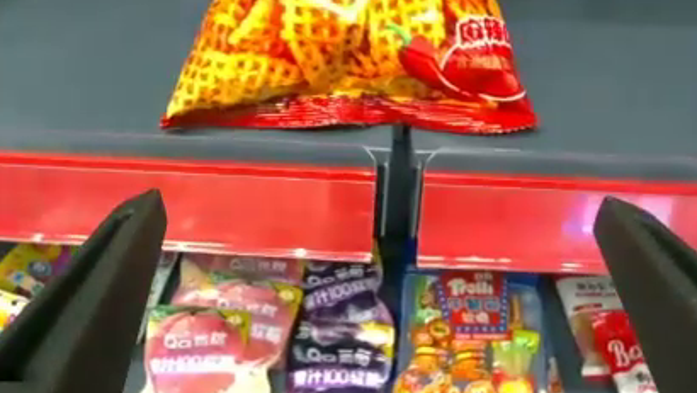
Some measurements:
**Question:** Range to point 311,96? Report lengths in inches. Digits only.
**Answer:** 9.1

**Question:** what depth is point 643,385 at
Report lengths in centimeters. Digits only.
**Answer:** 57.2

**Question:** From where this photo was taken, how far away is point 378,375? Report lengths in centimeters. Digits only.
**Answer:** 59.3

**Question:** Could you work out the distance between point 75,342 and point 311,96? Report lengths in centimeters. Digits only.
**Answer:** 16.7

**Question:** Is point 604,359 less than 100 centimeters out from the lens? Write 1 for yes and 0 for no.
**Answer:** 1

